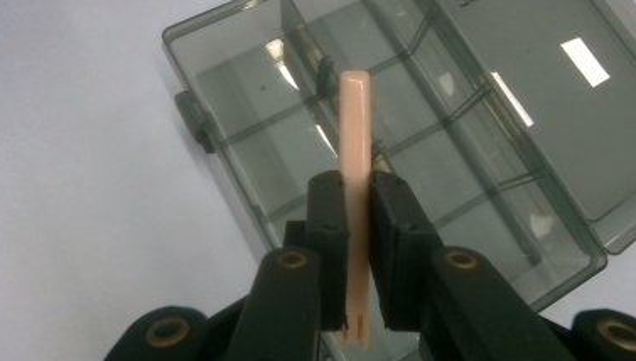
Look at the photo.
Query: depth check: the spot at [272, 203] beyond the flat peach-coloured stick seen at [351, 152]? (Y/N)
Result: Y.
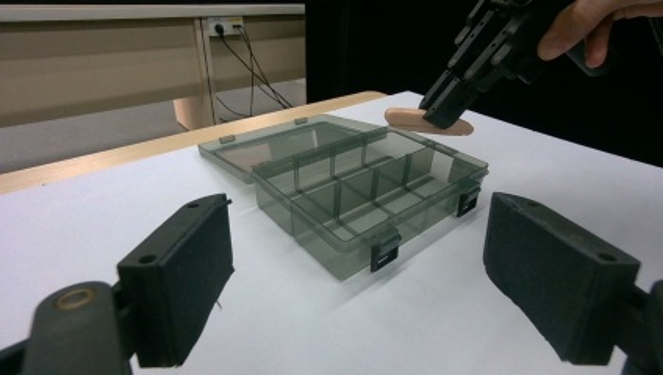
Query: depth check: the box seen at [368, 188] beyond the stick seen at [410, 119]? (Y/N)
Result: Y.
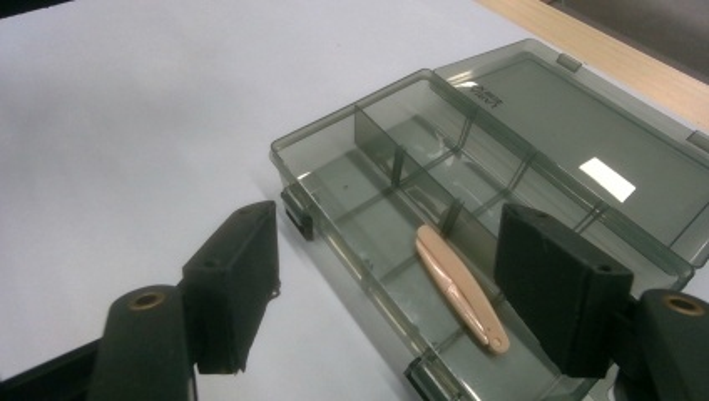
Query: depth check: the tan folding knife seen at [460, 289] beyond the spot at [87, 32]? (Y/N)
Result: N.
